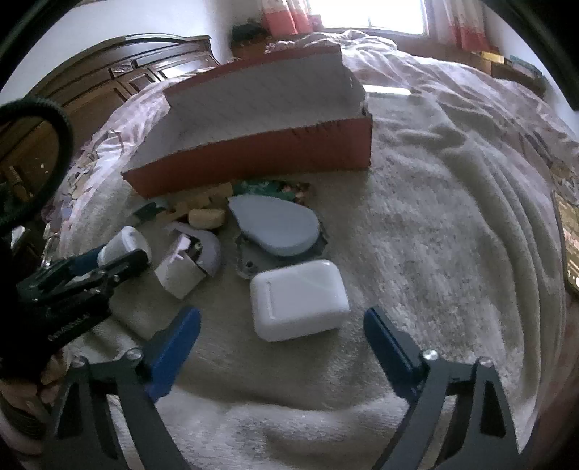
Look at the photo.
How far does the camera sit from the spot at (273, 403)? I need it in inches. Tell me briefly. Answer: It's roughly 4.2 inches from the lens.
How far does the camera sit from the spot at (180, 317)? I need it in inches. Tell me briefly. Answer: It's roughly 3.6 inches from the lens.
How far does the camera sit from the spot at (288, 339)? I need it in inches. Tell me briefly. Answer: It's roughly 4.9 inches from the lens.
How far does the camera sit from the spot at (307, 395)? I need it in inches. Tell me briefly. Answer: It's roughly 4.1 inches from the lens.
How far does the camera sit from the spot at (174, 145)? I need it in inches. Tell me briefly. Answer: It's roughly 11.8 inches from the lens.
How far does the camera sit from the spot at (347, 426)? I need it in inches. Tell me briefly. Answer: It's roughly 3.3 inches from the lens.
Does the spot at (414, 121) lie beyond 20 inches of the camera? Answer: no
